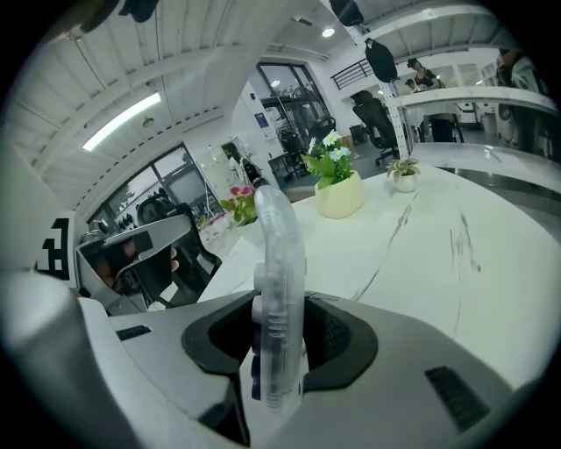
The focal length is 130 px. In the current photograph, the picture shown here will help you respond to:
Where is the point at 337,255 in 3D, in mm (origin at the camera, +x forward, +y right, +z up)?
(203, 89, -47)

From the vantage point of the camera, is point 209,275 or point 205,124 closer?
point 209,275

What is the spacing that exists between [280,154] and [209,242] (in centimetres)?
307.6

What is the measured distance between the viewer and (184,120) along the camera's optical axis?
212.0cm

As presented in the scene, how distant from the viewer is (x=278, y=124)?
3.64 meters

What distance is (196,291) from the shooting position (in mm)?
746

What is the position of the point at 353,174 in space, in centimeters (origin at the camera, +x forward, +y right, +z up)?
(25.8, 15.6, 11.3)

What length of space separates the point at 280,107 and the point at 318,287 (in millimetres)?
5343

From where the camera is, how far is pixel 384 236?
18.4 cm

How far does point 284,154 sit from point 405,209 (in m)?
3.69

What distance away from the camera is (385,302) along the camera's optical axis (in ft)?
0.37

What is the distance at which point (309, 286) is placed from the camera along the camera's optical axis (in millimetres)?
180

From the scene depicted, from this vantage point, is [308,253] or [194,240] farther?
[194,240]

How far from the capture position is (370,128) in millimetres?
1398

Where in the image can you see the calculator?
(279,264)

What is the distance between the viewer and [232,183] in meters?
2.73

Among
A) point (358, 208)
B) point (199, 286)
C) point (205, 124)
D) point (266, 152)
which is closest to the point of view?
point (358, 208)

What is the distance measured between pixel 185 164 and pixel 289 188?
8.666 feet
